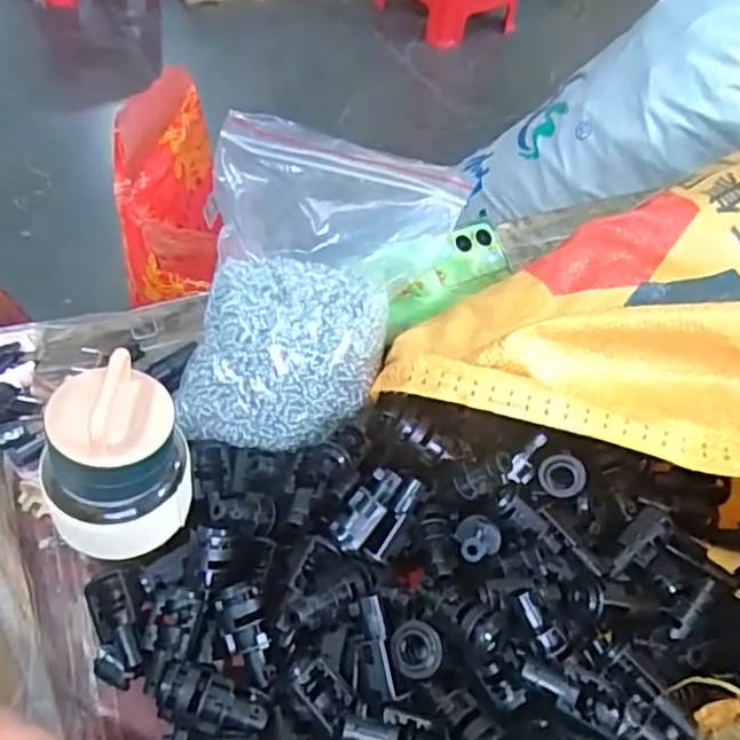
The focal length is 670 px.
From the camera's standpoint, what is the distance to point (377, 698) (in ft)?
1.119

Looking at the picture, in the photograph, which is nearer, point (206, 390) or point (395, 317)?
point (206, 390)

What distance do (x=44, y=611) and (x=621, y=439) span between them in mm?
325

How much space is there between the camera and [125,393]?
0.338 meters

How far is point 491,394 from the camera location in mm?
368

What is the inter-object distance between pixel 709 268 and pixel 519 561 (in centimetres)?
27.8

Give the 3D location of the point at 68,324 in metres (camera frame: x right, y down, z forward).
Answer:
(-0.214, -0.032, 0.466)

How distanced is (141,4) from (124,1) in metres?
0.062

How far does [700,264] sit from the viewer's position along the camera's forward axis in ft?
1.685

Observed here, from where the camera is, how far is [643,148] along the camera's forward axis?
932 millimetres

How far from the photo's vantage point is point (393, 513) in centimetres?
39.2

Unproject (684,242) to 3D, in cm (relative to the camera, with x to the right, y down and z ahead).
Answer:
(23.7, -9.7, 51.5)

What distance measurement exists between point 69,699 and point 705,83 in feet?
3.086

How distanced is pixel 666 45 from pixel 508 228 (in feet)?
1.589

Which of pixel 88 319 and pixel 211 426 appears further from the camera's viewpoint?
pixel 88 319

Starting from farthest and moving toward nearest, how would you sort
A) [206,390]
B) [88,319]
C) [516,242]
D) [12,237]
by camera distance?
[12,237] → [516,242] → [88,319] → [206,390]

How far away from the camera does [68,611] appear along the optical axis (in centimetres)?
37.2

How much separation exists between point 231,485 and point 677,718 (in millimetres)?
279

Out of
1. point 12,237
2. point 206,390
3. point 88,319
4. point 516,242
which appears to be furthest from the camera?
point 12,237

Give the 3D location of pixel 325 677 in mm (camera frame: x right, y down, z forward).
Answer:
(-23, 159, 349)

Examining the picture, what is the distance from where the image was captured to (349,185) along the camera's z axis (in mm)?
415

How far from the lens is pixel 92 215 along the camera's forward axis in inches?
59.29

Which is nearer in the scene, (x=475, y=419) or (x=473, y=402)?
(x=473, y=402)
